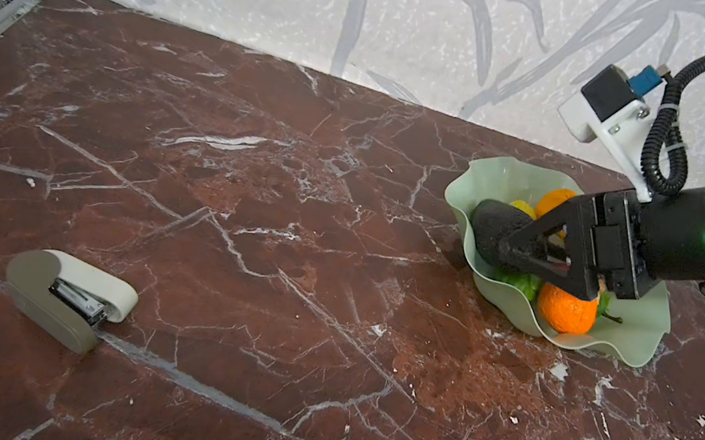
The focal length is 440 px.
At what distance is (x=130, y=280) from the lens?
1.020ft

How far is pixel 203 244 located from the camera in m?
0.35

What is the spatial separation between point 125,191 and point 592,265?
35.5cm

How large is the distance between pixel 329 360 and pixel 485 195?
23.7 centimetres

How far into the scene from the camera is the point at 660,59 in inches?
24.24

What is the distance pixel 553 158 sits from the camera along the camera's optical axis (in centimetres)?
65.8

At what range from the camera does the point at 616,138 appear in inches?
11.57

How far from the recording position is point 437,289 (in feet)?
1.31

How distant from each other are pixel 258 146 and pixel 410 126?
221 millimetres

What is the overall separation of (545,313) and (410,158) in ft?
0.77

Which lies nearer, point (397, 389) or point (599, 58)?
point (397, 389)

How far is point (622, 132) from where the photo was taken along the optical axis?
11.50 inches

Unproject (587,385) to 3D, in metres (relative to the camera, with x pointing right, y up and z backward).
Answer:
(0.213, -0.140, -0.384)

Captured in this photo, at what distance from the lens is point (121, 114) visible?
415 mm

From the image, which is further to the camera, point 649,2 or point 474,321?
point 649,2

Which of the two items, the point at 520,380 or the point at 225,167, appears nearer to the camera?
the point at 520,380

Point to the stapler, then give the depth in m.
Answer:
[66, 296], 0.269 m

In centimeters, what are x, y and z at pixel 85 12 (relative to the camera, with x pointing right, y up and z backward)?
(-29.4, 21.5, -49.9)
